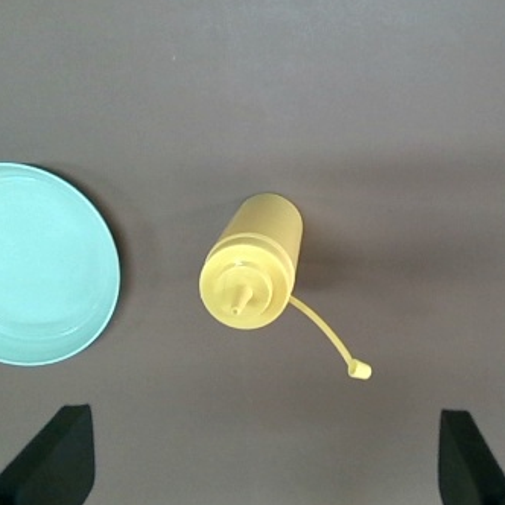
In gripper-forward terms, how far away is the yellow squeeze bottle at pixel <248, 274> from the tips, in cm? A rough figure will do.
22 cm in the pointing direction.
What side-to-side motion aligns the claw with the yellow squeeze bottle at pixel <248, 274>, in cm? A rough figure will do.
Roughly 3 cm to the left for the yellow squeeze bottle at pixel <248, 274>.
